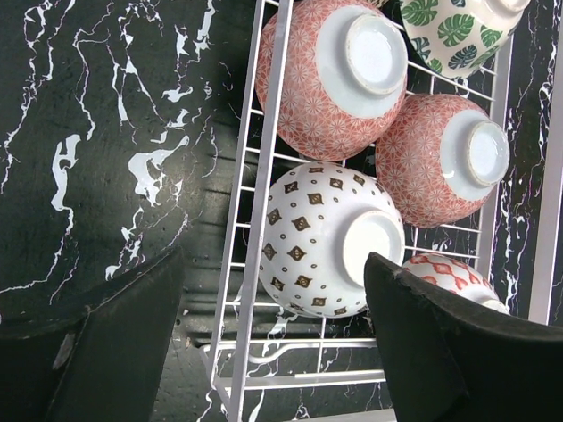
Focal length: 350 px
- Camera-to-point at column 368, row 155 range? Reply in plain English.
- It's about 333mm away.
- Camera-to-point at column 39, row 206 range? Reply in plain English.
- It's about 224mm away.
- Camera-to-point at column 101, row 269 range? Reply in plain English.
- It's about 241mm away.
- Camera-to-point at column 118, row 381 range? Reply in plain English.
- It's about 88mm away.
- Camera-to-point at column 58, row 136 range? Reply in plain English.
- It's about 228mm away.
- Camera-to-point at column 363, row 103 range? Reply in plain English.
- It's about 216mm away.
